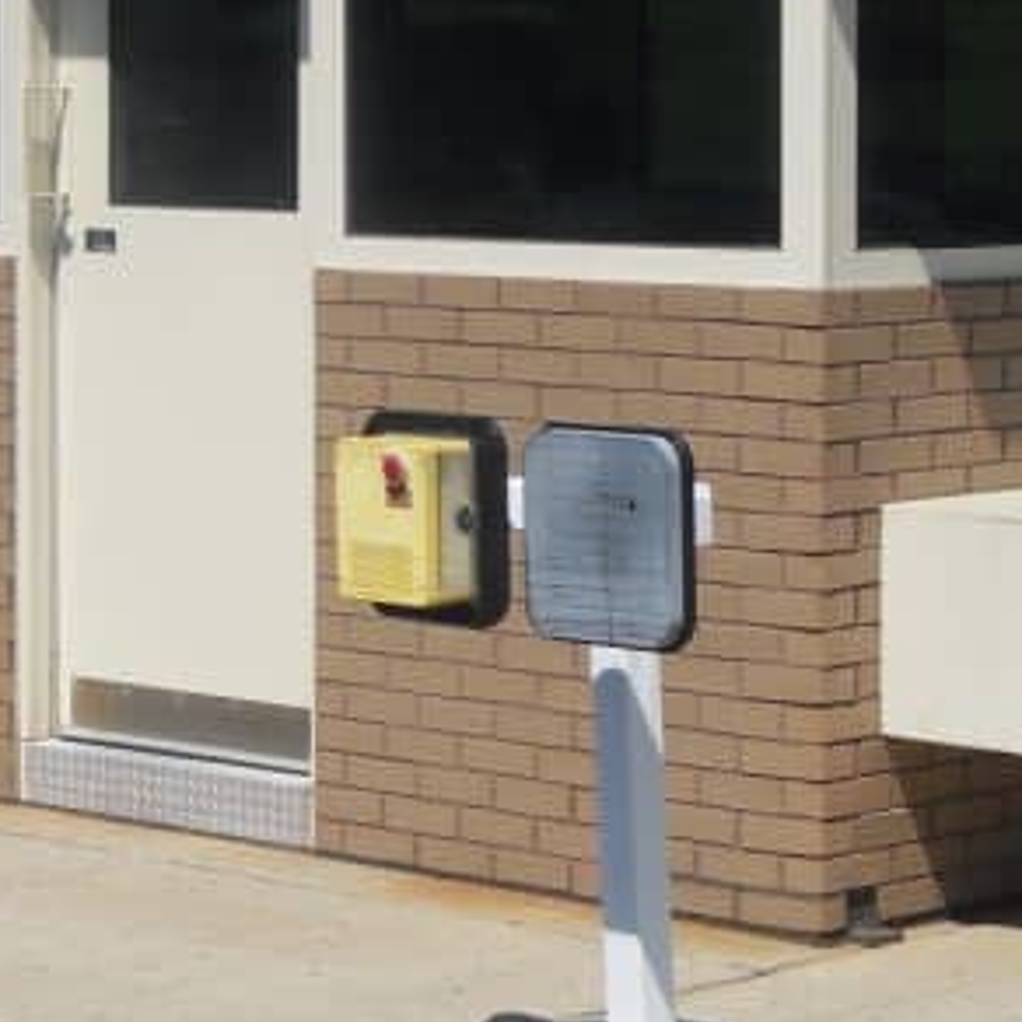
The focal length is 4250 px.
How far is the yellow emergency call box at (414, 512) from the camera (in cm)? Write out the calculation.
Endpoints: (405, 431), (405, 616)
Physical span ≈ 31.4 cm
Span in the image = 616 - 431 = 185 px
Distance = focal length × physical span / span in the image = 4250 × 31.4 / 185 = 721.4 cm
